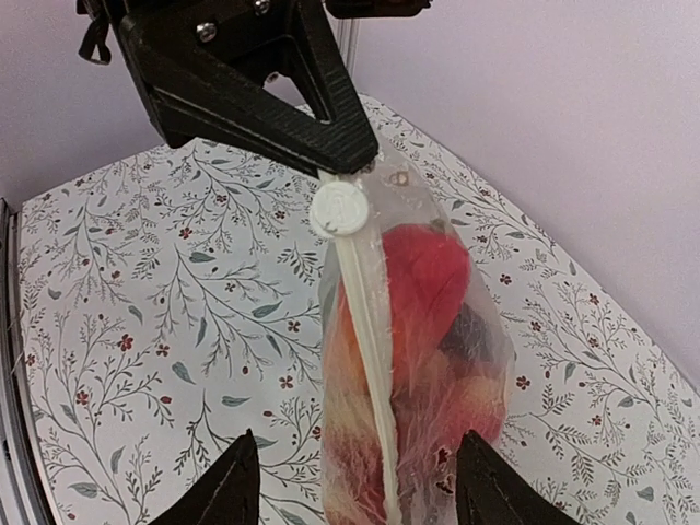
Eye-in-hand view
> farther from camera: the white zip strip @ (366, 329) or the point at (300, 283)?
The point at (300, 283) is the farther one.
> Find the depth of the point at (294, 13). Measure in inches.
It's about 4 inches away.
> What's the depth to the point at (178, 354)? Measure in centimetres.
Close to 34 centimetres.
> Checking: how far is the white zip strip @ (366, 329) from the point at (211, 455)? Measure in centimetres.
Around 27 centimetres.
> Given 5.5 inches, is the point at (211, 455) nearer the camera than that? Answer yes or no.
No
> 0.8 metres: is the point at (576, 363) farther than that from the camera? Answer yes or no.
No
